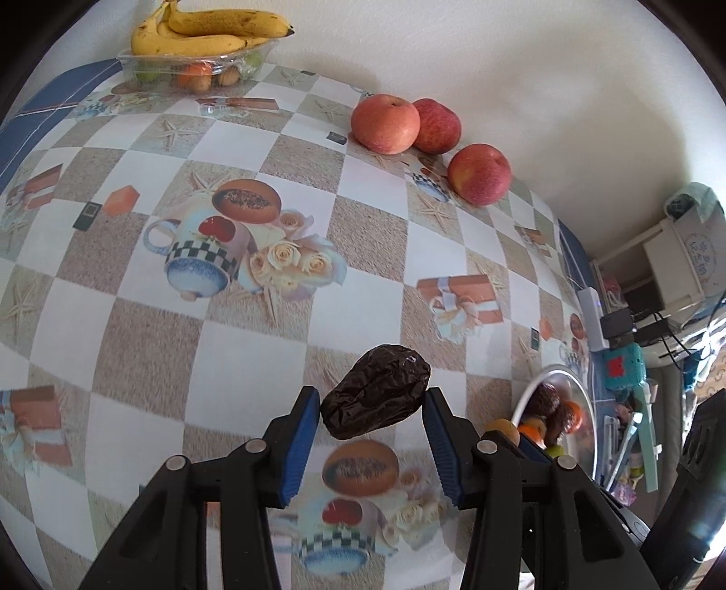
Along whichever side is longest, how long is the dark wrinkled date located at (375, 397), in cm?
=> 5.6 cm
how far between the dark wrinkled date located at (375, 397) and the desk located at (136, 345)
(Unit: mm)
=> 139 mm
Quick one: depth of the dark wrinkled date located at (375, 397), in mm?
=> 117 mm
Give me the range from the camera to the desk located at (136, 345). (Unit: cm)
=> 12.1 cm
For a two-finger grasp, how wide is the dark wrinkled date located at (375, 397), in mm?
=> 33 mm
